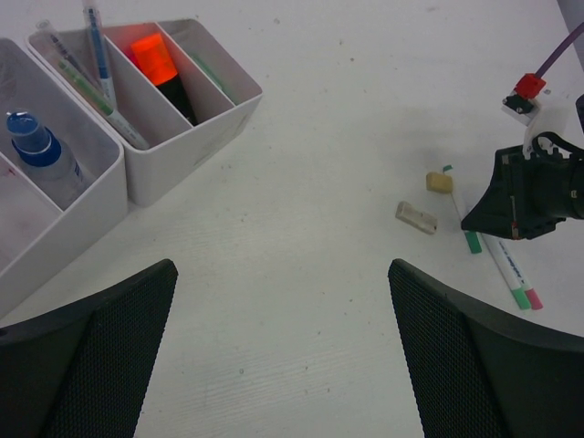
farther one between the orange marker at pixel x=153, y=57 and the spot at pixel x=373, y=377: spot at pixel x=373, y=377
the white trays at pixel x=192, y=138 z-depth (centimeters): 26.2
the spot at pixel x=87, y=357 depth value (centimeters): 9.1
